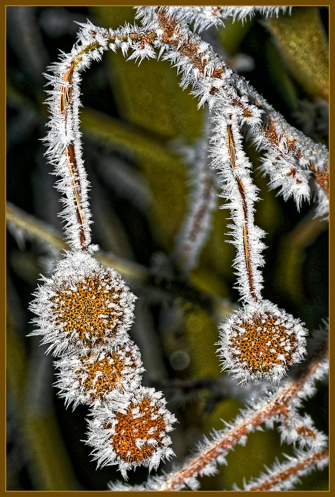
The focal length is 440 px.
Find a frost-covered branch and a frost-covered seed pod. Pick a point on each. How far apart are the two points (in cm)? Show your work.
Frost-covered branch: at (70, 119), depth ~ 13.5 cm
Frost-covered seed pod: at (82, 305), depth ~ 12.6 cm
Difference in the image plane ~ 5.5 cm
Depth difference = 13.5 - 12.6 = 0.9 cm
Distance = sqrt(difference in the image plane**2 + depth difference**2) = sqrt(5.5**2 + 0.9**2) = 5.6 cm
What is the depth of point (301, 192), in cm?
14.2
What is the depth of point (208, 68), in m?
0.135
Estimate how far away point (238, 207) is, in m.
0.138
